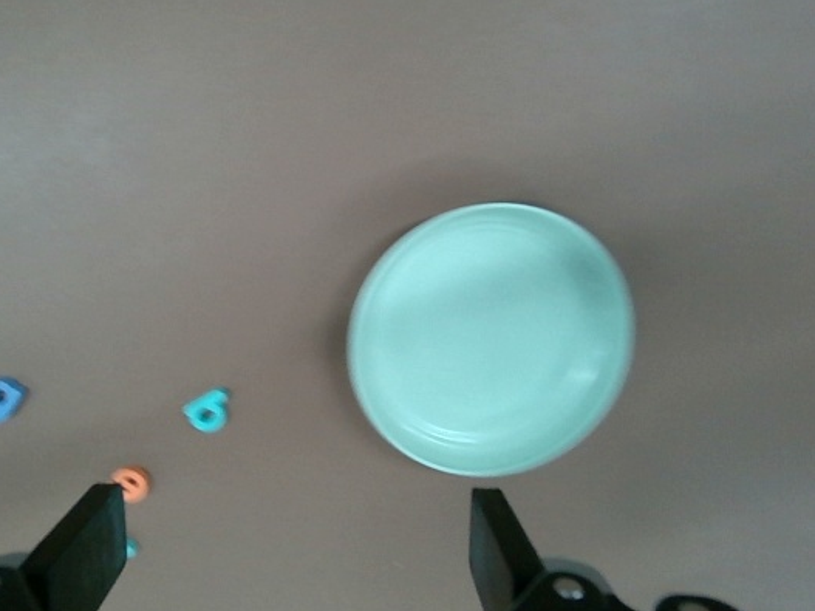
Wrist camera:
Question: I'm curious how wide the blue plate is. Answer in centimeters.
Answer: 20.2

